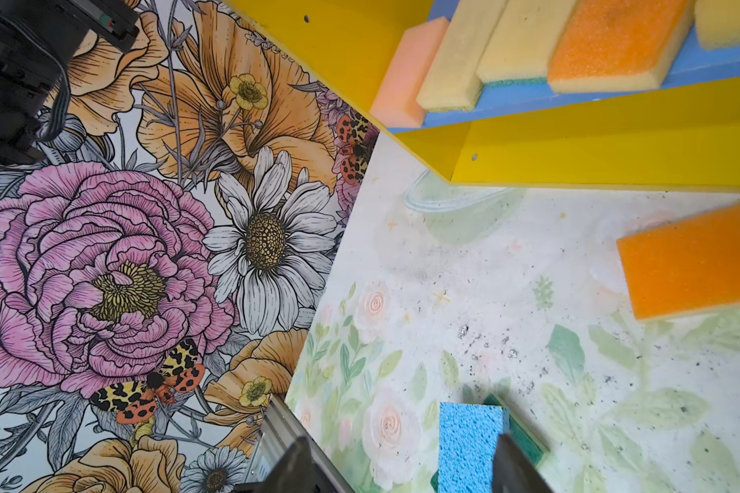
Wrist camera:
**Compared to the yellow sponge at (452, 87), is the blue sponge at (472, 424) down or up on screen?
A: down
B: up**
A

**Which horizontal direction in the frame should the gripper slide to get away from the yellow sponge at (452, 87)?
A: left
B: right**
A

**Suppose the blue sponge at (472, 424) doesn't move. Would the gripper need to move left to come in line with it?
A: No
B: Yes**
A

